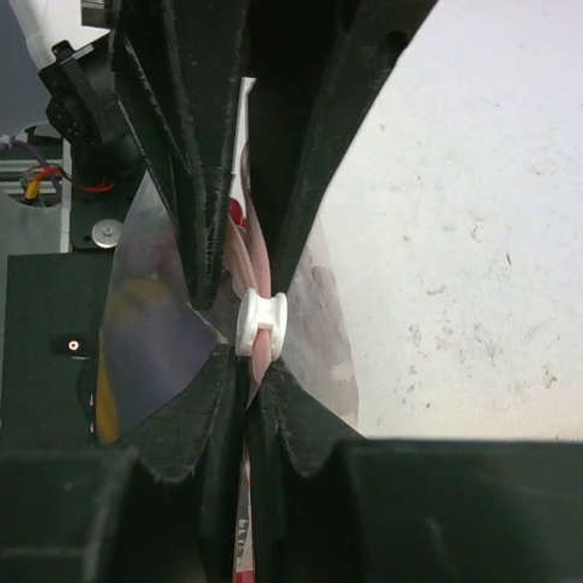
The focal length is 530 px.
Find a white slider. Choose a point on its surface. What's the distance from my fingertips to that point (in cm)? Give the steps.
Where the fingertips would meet: at (245, 355), depth ≈ 14.9 cm
White slider: at (260, 323), depth ≈ 12.7 cm
Ahead = object depth - fingertip depth = 12.7 - 14.9 = -2.2 cm
Right of the fingertips ≈ 0.4 cm
Down from the fingertips ≈ -1.0 cm
Distance = √(ahead² + right² + down²) = √((-2.2)² + 0.4² + (-1.0)²) = 2.4 cm
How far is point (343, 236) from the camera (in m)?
0.521
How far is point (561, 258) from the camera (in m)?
0.546
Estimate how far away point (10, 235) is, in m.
0.472
